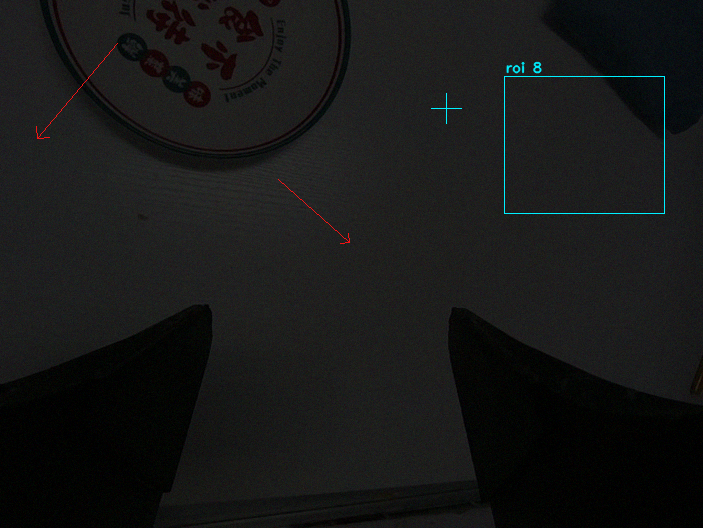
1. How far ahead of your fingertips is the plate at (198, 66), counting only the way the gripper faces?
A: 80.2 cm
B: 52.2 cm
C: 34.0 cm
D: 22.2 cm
D
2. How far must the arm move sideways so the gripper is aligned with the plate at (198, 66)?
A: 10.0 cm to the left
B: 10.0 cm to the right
A
